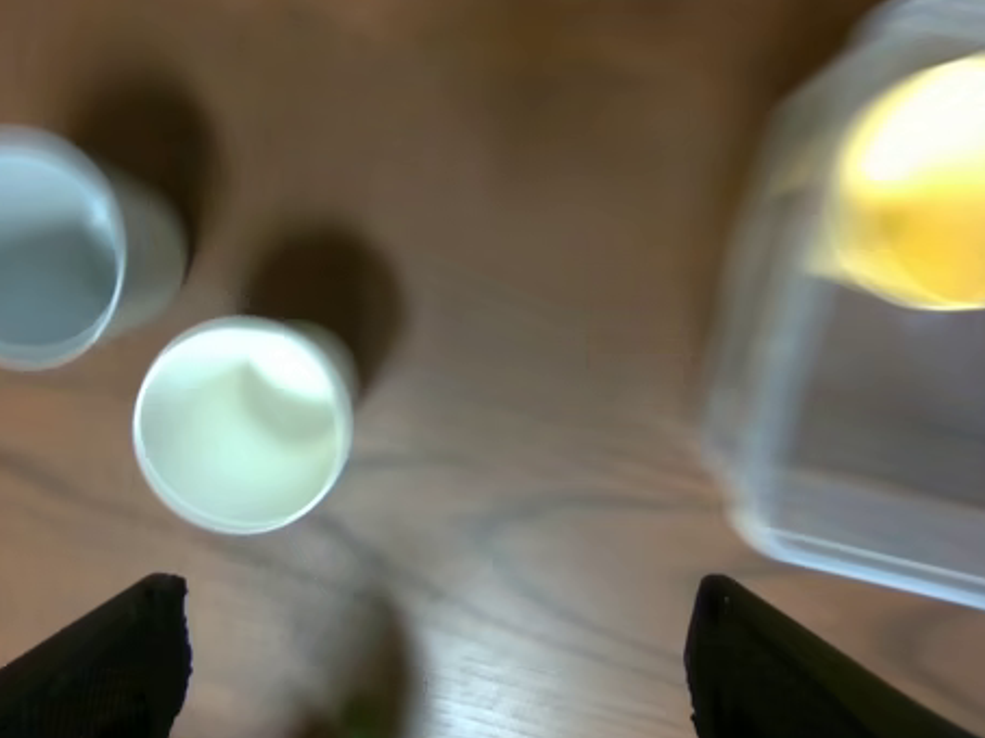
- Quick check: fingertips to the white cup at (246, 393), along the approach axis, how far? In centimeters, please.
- 20.1 centimeters.
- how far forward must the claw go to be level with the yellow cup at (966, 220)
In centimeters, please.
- 16.1 centimeters.
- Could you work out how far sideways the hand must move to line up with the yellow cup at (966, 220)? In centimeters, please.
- Right: 18.1 centimeters.
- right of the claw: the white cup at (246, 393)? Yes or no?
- No.
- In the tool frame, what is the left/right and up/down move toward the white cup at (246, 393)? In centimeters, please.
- Left: 7.9 centimeters, down: 7.6 centimeters.
